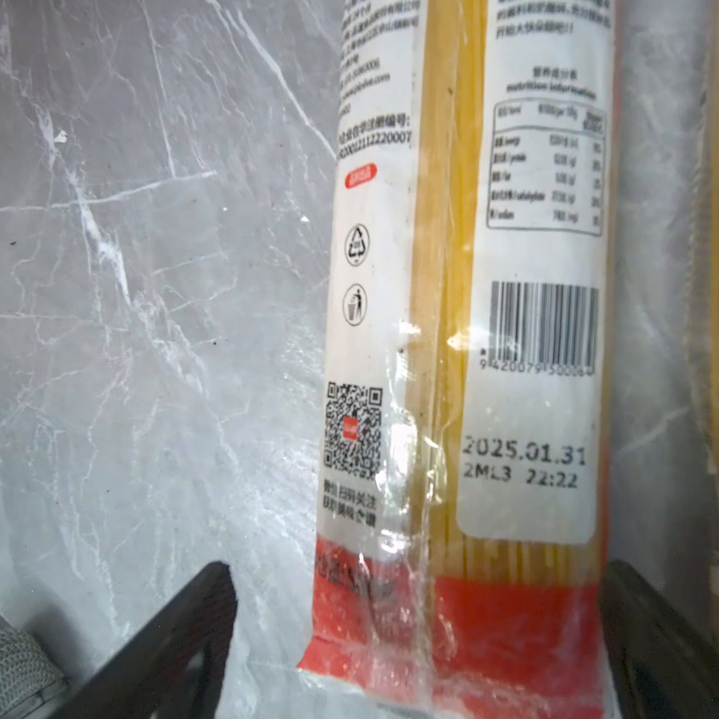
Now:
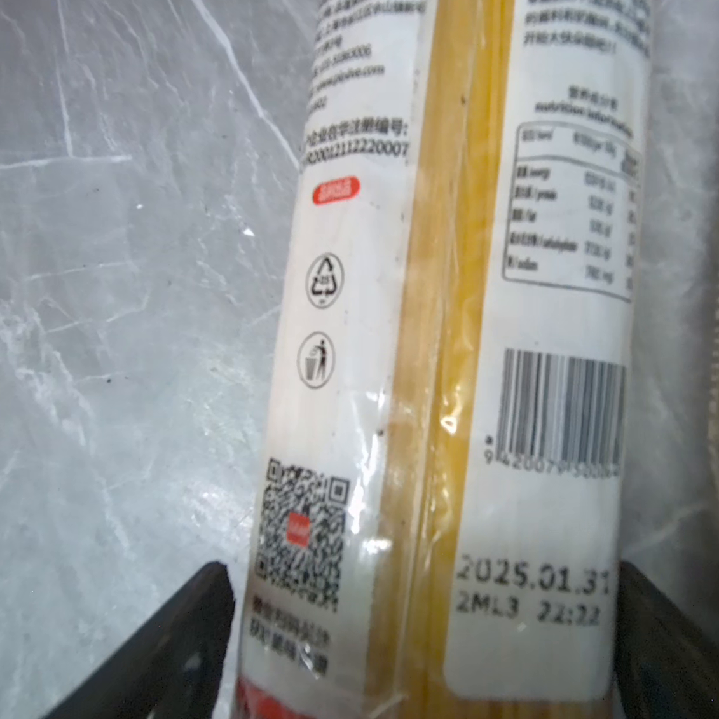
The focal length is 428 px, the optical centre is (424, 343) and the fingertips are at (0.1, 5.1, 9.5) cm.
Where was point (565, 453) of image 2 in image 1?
[541, 357]
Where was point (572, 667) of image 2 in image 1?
[557, 517]
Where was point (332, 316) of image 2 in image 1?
[364, 270]
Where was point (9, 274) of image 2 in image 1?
[141, 271]
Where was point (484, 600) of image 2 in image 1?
[484, 468]
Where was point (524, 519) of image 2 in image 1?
[512, 408]
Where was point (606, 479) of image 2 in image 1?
[580, 377]
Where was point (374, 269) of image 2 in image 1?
[391, 231]
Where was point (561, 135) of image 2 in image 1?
[528, 108]
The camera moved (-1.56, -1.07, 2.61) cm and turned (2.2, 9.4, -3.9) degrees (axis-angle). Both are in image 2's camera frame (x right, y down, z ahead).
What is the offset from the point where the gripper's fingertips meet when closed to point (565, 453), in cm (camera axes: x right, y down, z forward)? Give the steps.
Match in image 1: (541, 357)
Lens distortion: small
Corrected for the turn = (541, 357) rotated by (-2.2, -9.4, 3.9) degrees = (467, 378)
Disparity in x = 467 - 565 = -98 px
Pixels from centre = 467 - 424 = 43 px
Depth = (focal length · move right - pixels from centre · move ahead) / disparity = (428 · (-1.56) - 43 · 2.61) / (-98) = (-667.68 - 112.23) / (-98) = -779.91 / (-98) = 8.0 cm
Right of the camera = (x - centre x) · depth / focal length = (565 - 424) · 8.0 / 428 = 2.6 cm
Down from the camera = (y - centre y) · depth / focal length = (453 - 343) · 8.0 / 428 = 2.1 cm
Offset = (right, down, depth) - fingertips = (2.6, 2.1, 8.0) - (0.1, 5.1, 9.5) = (2.5, -3.0, -1.5) cm
Between the fingers? no
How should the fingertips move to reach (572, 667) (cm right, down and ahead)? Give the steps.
Match in image 1: (557, 517)
Lens distortion: small
Corrected for the turn = (557, 517) rotated by (-2.2, -9.4, 3.9) degrees = (472, 536)
Disparity in y = 536 - 667 = -131 px
Pixels from centre = 536 - 343 = 193 px
Depth = (focal length · move down - pixels from centre · move ahead) / disparity = (428 · (-1.07) - 193 · 2.61) / (-131) = (-457.96 - 503.73) / (-131) = -961.69 / (-131) = 7.3 cm
Right of the camera ≈ 2.5 cm
Down from the camera ≈ 5.2 cm
Offset = (right, down, depth) - fingertips = (2.5, 5.2, 7.3) - (0.1, 5.1, 9.5) = (2.4, 0.1, -2.2) cm
Between the fingers? maybe
